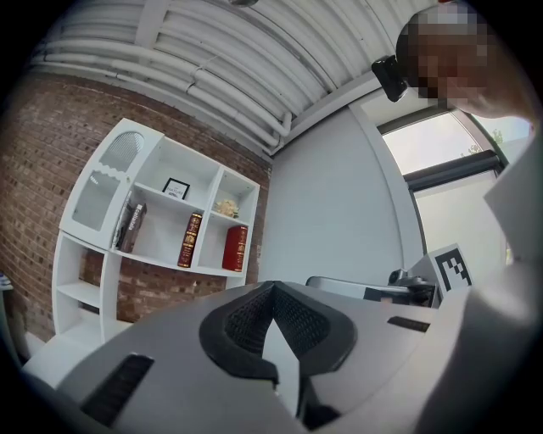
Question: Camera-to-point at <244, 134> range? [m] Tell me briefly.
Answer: Around 1.146 metres.

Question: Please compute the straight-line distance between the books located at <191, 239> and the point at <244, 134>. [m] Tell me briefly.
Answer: Looks like 1.124 metres.

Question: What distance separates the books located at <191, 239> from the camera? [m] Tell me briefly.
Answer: 0.559 metres or so.

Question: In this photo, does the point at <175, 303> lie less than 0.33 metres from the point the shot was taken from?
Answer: nope

